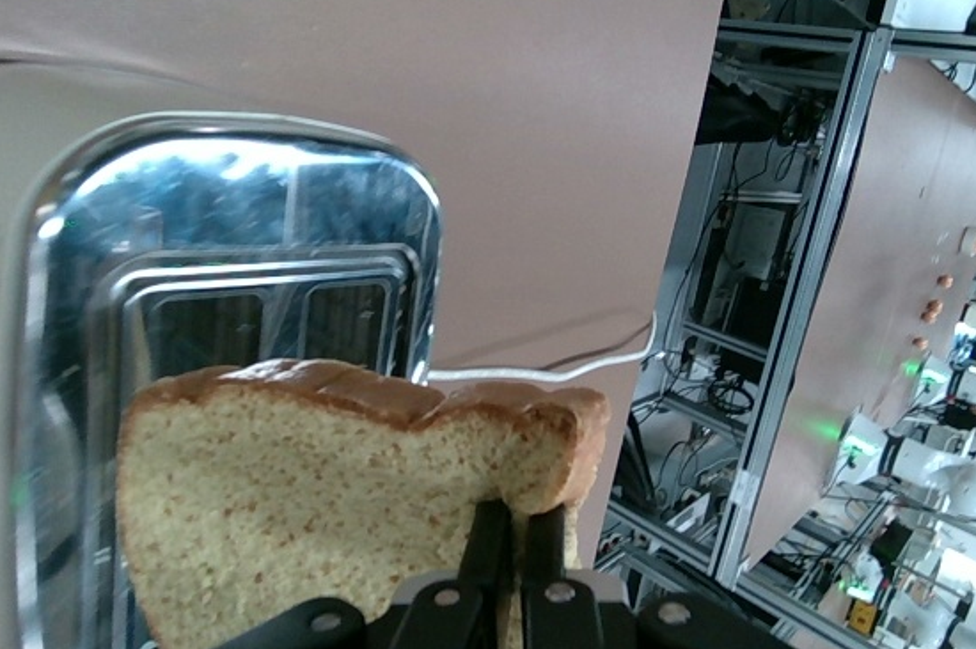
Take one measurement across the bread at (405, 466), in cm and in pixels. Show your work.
Real size ~ 13.2 cm
Opposite edges: (121, 533), (608, 419)
Apparent size = sqrt((608 - 121)**2 + (533 - 419)**2) = 500 px
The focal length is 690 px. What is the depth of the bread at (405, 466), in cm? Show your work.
Distance = focal length * real size / apparent size = 690 * 13.2 / 500 = 18.2 cm
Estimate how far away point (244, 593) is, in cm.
17.5
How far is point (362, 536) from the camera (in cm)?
16.4
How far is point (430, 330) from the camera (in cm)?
30.0
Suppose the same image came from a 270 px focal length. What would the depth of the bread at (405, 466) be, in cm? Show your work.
Distance = focal length * real size / apparent size = 270 * 13.2 / 500 = 7.1 cm
